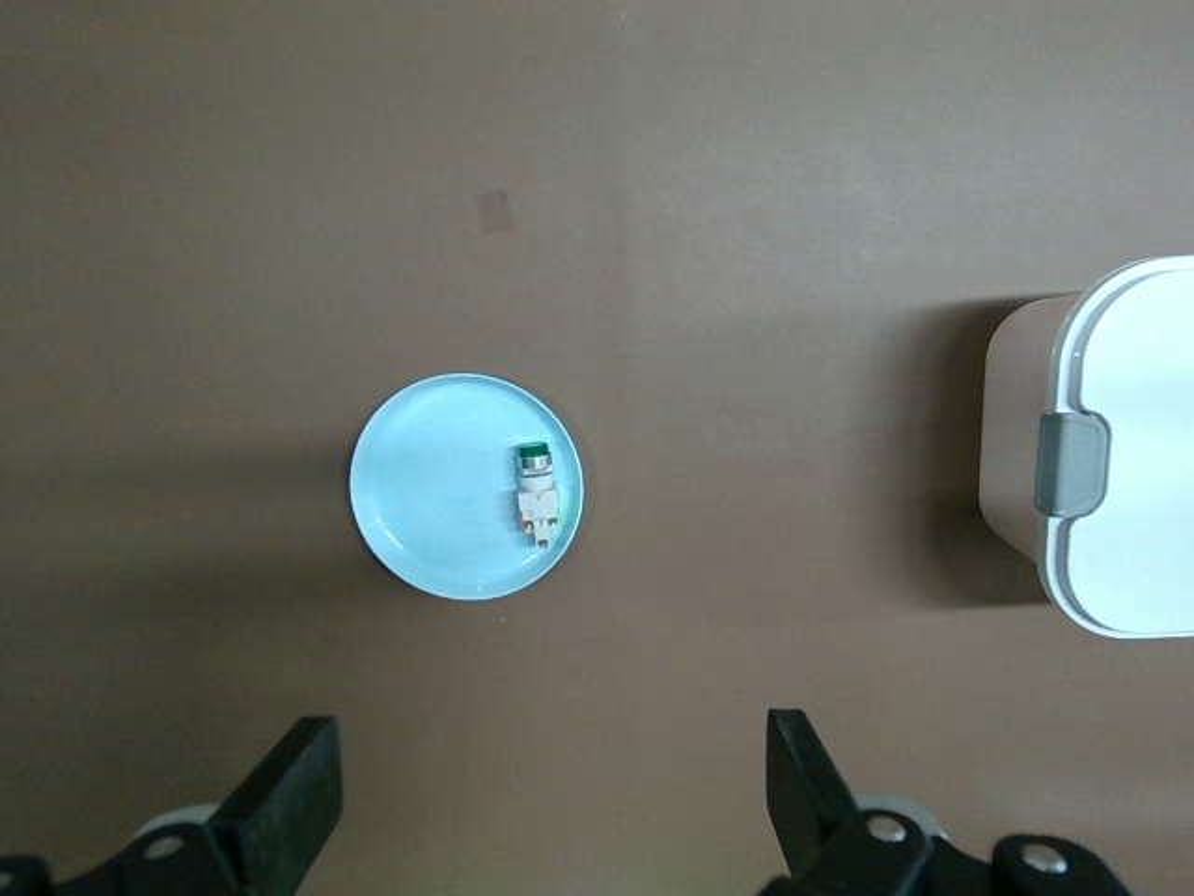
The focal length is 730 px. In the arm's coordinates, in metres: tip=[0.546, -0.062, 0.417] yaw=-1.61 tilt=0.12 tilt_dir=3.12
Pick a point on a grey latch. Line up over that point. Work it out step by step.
Grey latch: at (1075, 439)
Spot straight below the gripper: (589, 425)
Gap right in the picture ≈ 0.295 m
Gap up in the picture ≈ 0.012 m
Picture right, in the arm's axes = (cos(yaw), sin(yaw)) = (cos(-1.61), sin(-1.61)) = (-0.039, -0.999)
Picture up, in the arm's axes = (-sin(yaw), cos(yaw)) = (0.999, -0.039)
Move = gap right · picture right + gap up · picture up = 0.295 · (-0.039, -0.999) + 0.012 · (0.999, -0.039) = (0.000, -0.295) m
Goal = tip + move = (0.546, -0.062) + (0.000, -0.295) = (0.546, -0.357) m
Distance to move = √(0.000² + (-0.295)²) = 0.295 m
Already lined up (within 0.02 m)? 0.295 ≥ 0.02, so no
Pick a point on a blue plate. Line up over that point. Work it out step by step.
Blue plate: at (433, 490)
Spot straight below the gripper: (589, 425)
Gap right in the picture ≈ -0.126 m
Gap up in the picture ≈ -0.049 m
Picture right, in the arm's axes = (cos(yaw), sin(yaw)) = (cos(-1.61), sin(-1.61)) = (-0.039, -0.999)
Picture up, in the arm's axes = (-sin(yaw), cos(yaw)) = (0.999, -0.039)
Move = gap right · picture right + gap up · picture up = -0.126 · (-0.039, -0.999) + (-0.049) · (0.999, -0.039) = (-0.044, 0.128) m
Goal = tip + move = (0.546, -0.062) + (-0.044, 0.128) = (0.502, 0.066) m
Distance to move = √((-0.044)² + 0.128²) = 0.135 m
Already lined up (within 0.02 m)? 0.135 ≥ 0.02, so no
